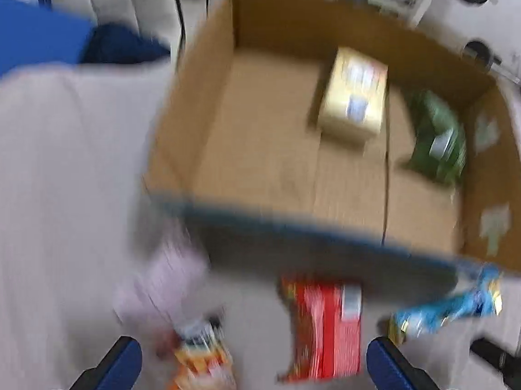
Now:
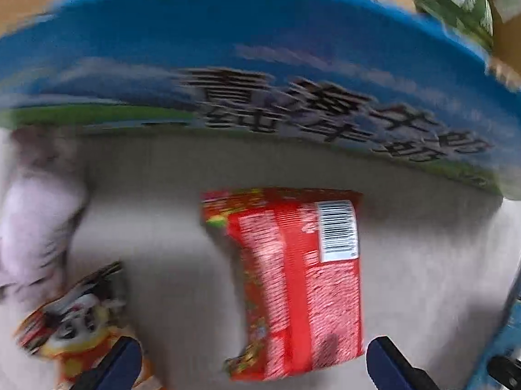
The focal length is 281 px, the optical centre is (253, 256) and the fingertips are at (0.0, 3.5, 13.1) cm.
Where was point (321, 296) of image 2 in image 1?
[340, 335]
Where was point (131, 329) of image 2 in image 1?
[228, 350]
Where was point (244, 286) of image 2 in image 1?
[297, 328]
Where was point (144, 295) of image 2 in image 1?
[236, 330]
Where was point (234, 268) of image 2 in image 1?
[292, 317]
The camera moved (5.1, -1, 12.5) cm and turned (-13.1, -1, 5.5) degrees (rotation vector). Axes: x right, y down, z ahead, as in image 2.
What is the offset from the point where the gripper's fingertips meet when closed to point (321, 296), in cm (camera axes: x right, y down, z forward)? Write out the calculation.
Match in image 1: (340, 335)
Lens distortion: too large to triangulate
Depth by eye ≈ 12.7 cm
Right of the camera ≈ 3.2 cm
Down from the camera ≈ 1.9 cm
From the fingertips = (right, down, depth) − fingertips = (3.2, 1.9, 12.7) − (0.0, 3.5, 13.1) = (3.2, -1.6, -0.4) cm
Between the fingers? maybe
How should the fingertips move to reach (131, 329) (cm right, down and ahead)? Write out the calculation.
Match in image 1: (228, 350)
Lens distortion: too large to triangulate
Depth by eye ≈ 13.8 cm
Right of the camera ≈ -6.6 cm
Down from the camera ≈ 3.9 cm
From the fingertips = (right, down, depth) − fingertips = (-6.6, 3.9, 13.8) − (0.0, 3.5, 13.1) = (-6.6, 0.4, 0.7) cm
Between the fingers? no
